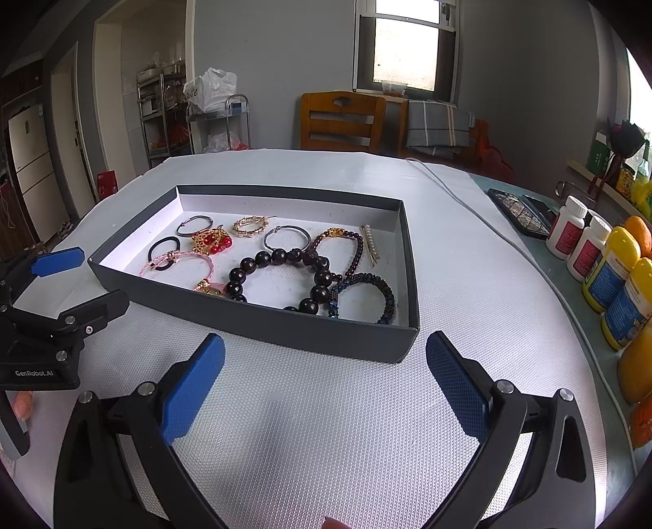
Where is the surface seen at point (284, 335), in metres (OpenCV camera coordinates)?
(-0.025, 0.044, 0.153)

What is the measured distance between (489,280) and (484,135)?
3.331ft

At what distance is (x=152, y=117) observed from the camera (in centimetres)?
164.7

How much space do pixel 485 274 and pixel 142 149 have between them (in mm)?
2812

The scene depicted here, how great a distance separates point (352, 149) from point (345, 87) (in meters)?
0.35

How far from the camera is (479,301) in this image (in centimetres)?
19.7

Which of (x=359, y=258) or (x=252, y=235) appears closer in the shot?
(x=359, y=258)

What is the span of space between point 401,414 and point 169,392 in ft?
0.42

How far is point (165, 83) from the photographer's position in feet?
4.87

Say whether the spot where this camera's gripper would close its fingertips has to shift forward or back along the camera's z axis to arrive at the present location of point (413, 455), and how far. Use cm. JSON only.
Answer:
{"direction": "back", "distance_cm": 2.3}

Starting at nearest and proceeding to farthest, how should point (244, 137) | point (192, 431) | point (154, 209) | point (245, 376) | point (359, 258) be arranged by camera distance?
point (192, 431) < point (245, 376) < point (359, 258) < point (154, 209) < point (244, 137)

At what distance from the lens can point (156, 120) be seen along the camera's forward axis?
5.654ft

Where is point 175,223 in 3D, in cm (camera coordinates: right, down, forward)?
(-19.6, -5.8, 28.8)

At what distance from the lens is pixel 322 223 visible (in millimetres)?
284

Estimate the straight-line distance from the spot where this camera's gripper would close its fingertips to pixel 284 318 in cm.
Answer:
2.6

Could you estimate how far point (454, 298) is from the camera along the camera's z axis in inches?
7.93

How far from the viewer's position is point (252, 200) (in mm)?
286

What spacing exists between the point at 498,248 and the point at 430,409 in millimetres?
239

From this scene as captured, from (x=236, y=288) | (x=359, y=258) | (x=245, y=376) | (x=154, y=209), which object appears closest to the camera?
(x=245, y=376)

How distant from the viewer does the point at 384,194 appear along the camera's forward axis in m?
0.36

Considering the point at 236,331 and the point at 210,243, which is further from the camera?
the point at 210,243

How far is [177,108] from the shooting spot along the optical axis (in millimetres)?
1708

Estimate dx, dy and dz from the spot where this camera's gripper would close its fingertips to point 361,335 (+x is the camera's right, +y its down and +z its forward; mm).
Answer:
(21, 2, 9)

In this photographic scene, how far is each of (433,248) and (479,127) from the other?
99.6cm

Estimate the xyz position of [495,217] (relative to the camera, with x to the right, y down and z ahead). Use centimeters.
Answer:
(27.7, -7.9, 32.7)

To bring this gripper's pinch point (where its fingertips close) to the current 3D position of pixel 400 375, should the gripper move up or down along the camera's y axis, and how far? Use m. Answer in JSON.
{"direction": "down", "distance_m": 0.035}

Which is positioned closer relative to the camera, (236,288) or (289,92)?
(236,288)
